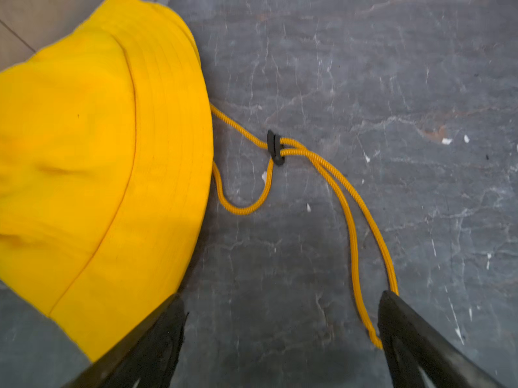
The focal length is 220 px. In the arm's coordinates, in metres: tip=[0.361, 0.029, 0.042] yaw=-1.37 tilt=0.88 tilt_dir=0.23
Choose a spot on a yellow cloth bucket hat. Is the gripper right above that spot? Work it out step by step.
Yellow cloth bucket hat: pixel (92, 123)
Spot straight below the gripper: (282, 303)
Gap right in the picture ≈ -0.124 m
Gap up in the picture ≈ 0.100 m
Picture right, in the arm's axes = (cos(yaw), sin(yaw)) = (cos(-1.37), sin(-1.37)) = (0.199, -0.980)
Picture up, in the arm's axes = (-sin(yaw), cos(yaw)) = (0.980, 0.199)
Move = gap right × picture right + gap up × picture up = -0.124 × (0.199, -0.980) + 0.100 × (0.980, 0.199) = (0.073, 0.141) m
Goal = tip + move = (0.361, 0.029) + (0.073, 0.141) = (0.434, 0.170) m
Length of the move = √(0.073² + 0.141²) = 0.159 m
Lined up (within 0.02 m)? 0.159 ≥ 0.02, so no
